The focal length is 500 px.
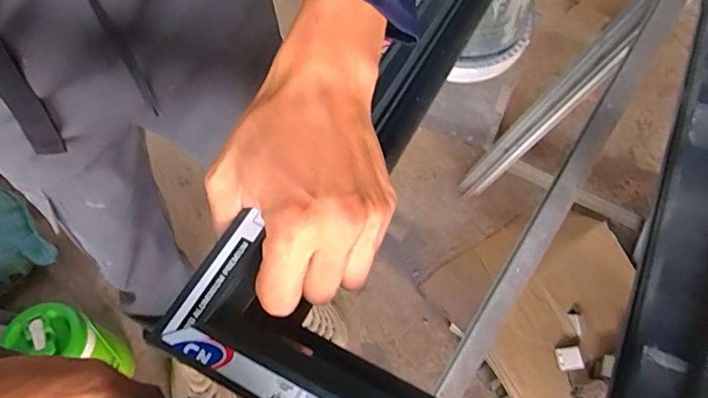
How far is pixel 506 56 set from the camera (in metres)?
1.11

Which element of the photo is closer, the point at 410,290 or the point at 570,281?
the point at 570,281

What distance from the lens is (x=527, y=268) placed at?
1.950ft

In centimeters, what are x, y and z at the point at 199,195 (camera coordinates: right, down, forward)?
(-39.6, -0.8, 129.8)

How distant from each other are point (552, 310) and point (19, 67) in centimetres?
99.3

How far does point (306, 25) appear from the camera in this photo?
0.860 feet

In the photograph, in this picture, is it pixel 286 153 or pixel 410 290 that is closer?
pixel 286 153

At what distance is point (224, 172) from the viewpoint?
0.27 metres

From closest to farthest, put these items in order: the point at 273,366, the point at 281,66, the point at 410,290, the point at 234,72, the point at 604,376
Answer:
the point at 273,366 → the point at 281,66 → the point at 234,72 → the point at 604,376 → the point at 410,290

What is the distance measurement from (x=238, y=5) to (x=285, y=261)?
386mm

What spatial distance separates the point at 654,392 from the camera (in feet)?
0.90

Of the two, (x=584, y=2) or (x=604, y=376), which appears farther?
(x=584, y=2)

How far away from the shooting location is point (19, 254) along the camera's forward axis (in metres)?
1.11

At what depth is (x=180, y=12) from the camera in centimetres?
52.1

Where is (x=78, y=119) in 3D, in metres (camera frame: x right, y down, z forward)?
(-0.301, -0.086, 0.560)

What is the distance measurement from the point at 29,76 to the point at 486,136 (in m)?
1.04

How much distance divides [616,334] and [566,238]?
0.23 m

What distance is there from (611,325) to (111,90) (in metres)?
1.04

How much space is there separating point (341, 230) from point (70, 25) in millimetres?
413

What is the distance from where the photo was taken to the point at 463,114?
1.28 meters

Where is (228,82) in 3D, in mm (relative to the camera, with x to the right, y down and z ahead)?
(-142, -133, 578)

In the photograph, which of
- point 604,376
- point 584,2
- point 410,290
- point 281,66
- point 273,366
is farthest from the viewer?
point 584,2

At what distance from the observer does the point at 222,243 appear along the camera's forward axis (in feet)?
0.87
